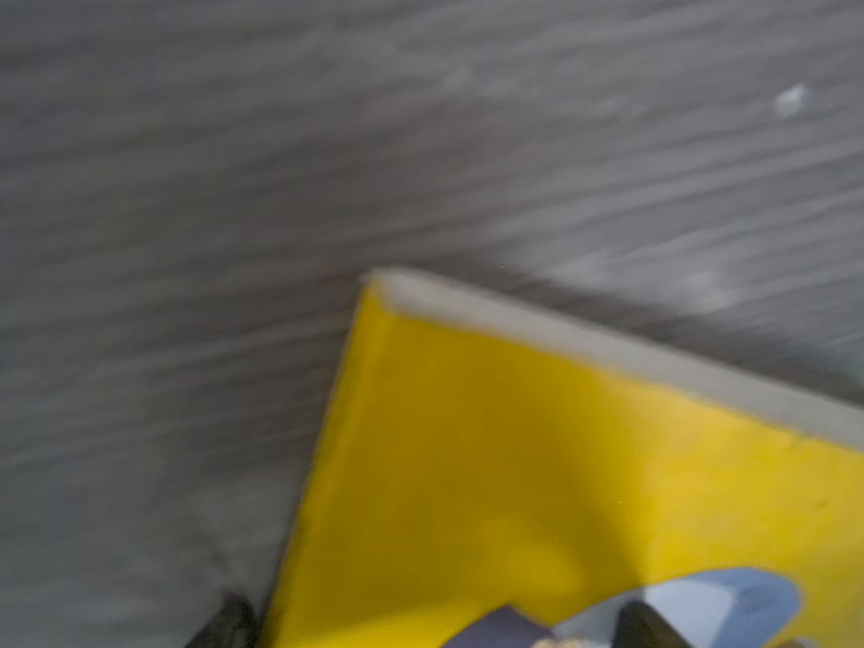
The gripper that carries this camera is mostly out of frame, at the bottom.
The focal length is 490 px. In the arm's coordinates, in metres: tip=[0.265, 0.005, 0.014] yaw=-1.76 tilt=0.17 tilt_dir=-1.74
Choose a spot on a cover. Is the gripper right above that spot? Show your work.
Cover: pixel (511, 467)
Going straight down, the gripper lands at: (428, 639)
Offset right in the image ≈ 0.012 m
Offset up in the image ≈ 0.040 m
Image right, in the arm's axes = (cos(yaw), sin(yaw)) = (cos(-1.76), sin(-1.76)) = (-0.188, -0.982)
Image up, in the arm's axes = (-sin(yaw), cos(yaw)) = (0.982, -0.188)
Move = offset right * image right + offset up * image up = 0.012 * (-0.188, -0.982) + 0.040 * (0.982, -0.188) = (0.037, -0.019) m
Goal = tip + move = (0.265, 0.005) + (0.037, -0.019) = (0.302, -0.014) m
Length of the move = sqrt(0.037^2 + (-0.019)^2) = 0.042 m
Lined up (within 0.02 m)? 0.042 >= 0.02, so no
